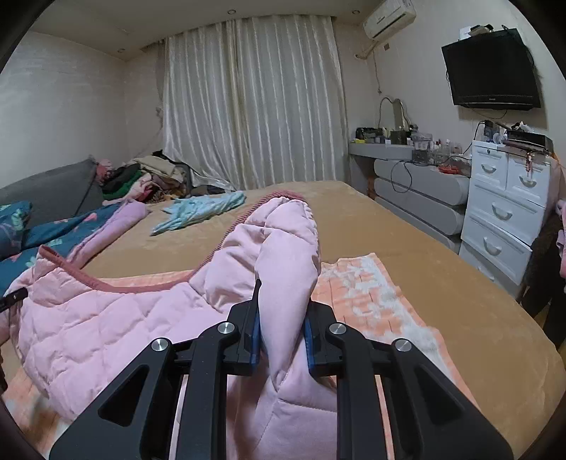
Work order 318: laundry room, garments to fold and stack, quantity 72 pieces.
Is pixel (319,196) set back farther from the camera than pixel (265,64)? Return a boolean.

false

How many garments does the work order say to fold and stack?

The work order says to fold and stack 72 pieces.

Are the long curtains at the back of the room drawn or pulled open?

The long curtains are drawn shut.

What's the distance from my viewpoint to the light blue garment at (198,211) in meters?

1.01m

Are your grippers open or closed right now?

Closed, pinching the pink fabric

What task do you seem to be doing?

Handling or folding a pink garment

